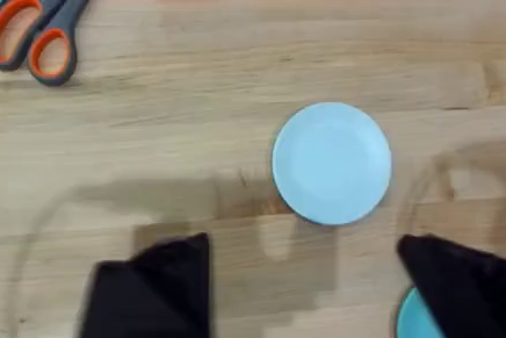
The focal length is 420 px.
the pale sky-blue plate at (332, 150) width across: 11.4 cm
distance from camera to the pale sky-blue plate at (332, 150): 40.0 cm
